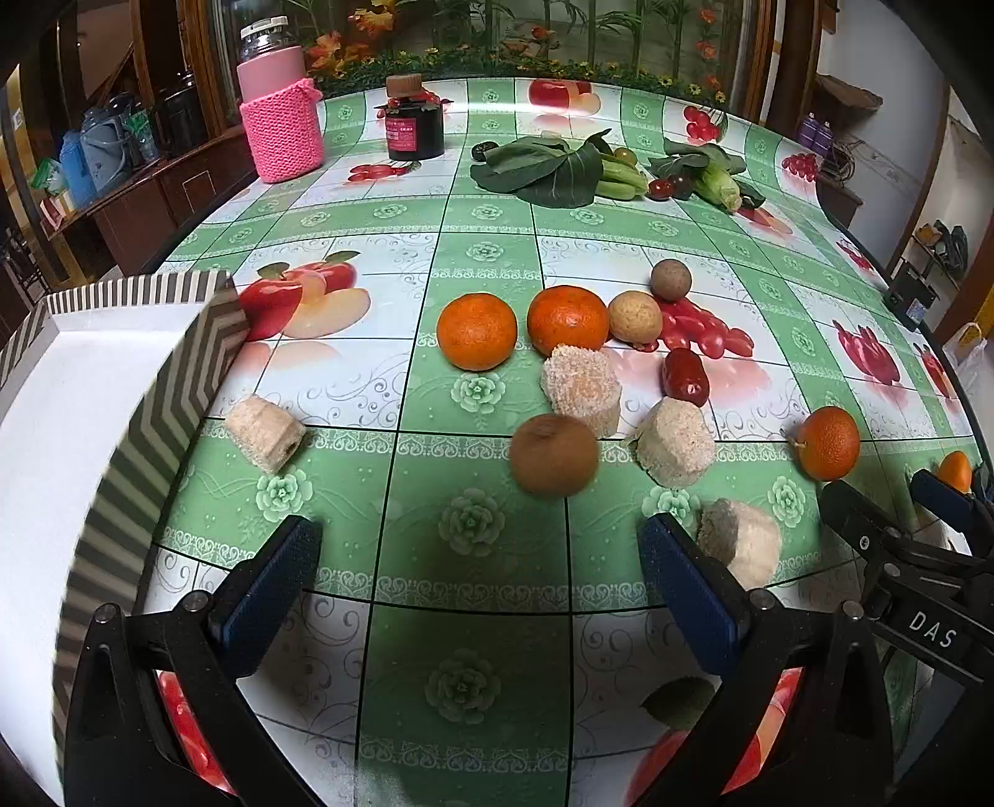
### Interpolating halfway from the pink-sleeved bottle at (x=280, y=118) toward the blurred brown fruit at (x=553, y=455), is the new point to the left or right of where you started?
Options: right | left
right

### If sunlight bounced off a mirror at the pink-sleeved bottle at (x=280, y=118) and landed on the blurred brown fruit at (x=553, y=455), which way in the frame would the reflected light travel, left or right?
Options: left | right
right

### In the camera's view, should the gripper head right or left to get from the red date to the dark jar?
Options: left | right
left

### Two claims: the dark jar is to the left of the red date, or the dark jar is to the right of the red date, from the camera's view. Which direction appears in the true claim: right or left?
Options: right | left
left

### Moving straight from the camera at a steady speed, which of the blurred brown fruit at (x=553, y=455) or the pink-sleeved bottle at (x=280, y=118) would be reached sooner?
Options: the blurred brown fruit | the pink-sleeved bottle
the blurred brown fruit

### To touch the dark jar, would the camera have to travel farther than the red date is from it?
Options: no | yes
yes

